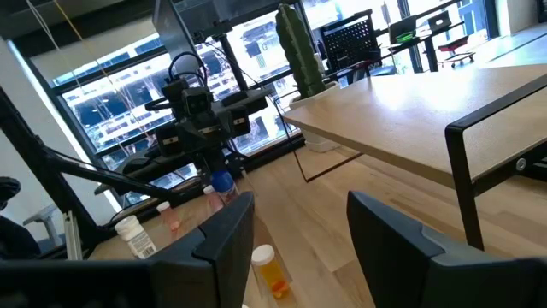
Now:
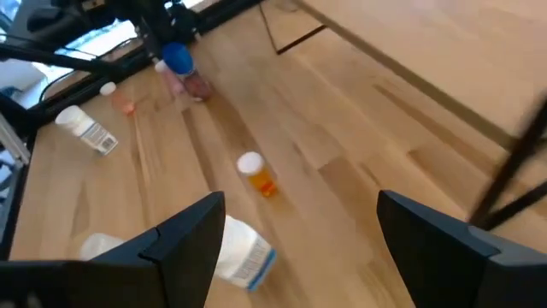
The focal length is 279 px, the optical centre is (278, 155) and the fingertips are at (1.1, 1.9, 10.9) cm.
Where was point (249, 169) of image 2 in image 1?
[260, 258]
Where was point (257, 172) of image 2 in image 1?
[268, 260]
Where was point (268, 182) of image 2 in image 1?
[281, 282]
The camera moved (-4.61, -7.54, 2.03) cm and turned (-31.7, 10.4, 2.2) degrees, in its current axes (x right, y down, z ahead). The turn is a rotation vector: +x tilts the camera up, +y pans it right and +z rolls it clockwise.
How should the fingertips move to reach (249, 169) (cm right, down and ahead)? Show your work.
Same point in image 1: (260, 258)
Lens distortion: small
Without the rotation = (260, 258) rotated by (31.7, -10.4, -2.2) degrees = (210, 100)
Parallax in y = 100 - 169 = -69 px
Pixels from centre = 100 - 155 = -55 px
Depth = (focal length * move down - pixels from centre * move ahead) / parallax = (279 * (-7.54) - (-55) * 2.03) / (-69) = (-2103.66 - (-111.65)) / (-69) = -1992.01 / (-69) = 28.9 cm
Right of the camera = (x - centre x) * depth / focal length = (249 - 278) * 28.9 / 279 = -3.0 cm
Down from the camera = (y - centre y) * depth / focal length = (169 - 155) * 28.9 / 279 = 1.5 cm
Offset = (right, down, depth) - fingertips = (-3.0, 1.5, 28.9) - (1.1, 1.9, 10.9) = (-4.1, -0.4, 18.0) cm
Between the fingers? no
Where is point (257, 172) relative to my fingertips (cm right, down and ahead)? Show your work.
Same point in image 1: (268, 260)
Lens distortion: small
Without the rotation = (268, 260) rotated by (31.7, -10.4, -2.2) degrees = (218, 102)
Parallax in y = 102 - 172 = -70 px
Pixels from centre = 102 - 155 = -53 px
Depth = (focal length * move down - pixels from centre * move ahead) / parallax = (279 * (-7.54) - (-53) * 2.03) / (-70) = (-2103.66 - (-107.59)) / (-70) = -1996.07 / (-70) = 28.5 cm
Right of the camera = (x - centre x) * depth / focal length = (257 - 278) * 28.5 / 279 = -2.1 cm
Down from the camera = (y - centre y) * depth / focal length = (172 - 155) * 28.5 / 279 = 1.7 cm
Offset = (right, down, depth) - fingertips = (-2.1, 1.7, 28.5) - (1.1, 1.9, 10.9) = (-3.2, -0.2, 17.6) cm
Between the fingers? no
